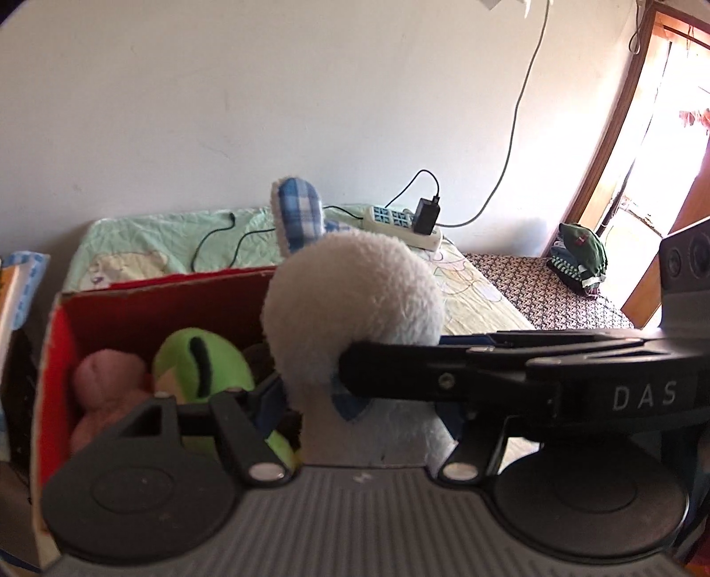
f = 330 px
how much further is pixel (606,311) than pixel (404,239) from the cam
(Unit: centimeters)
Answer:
38.3
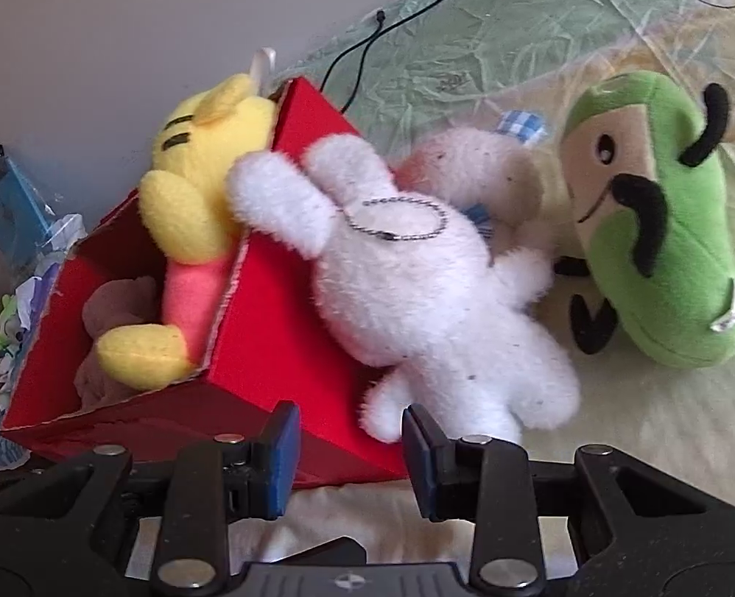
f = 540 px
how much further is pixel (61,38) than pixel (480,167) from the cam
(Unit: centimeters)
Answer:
42.2
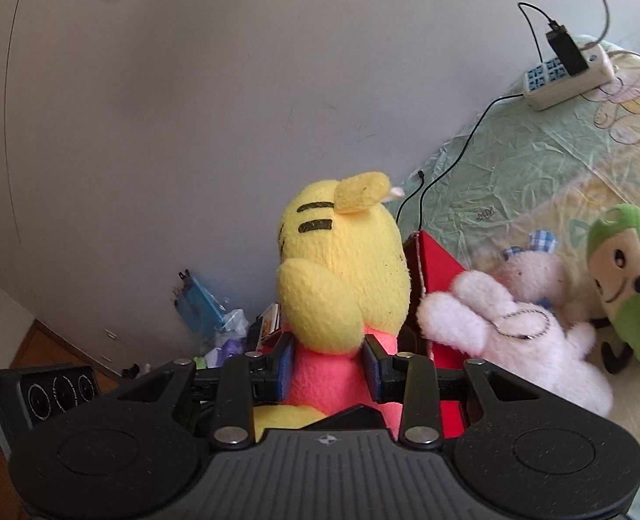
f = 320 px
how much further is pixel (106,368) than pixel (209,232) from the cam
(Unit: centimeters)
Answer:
122.7
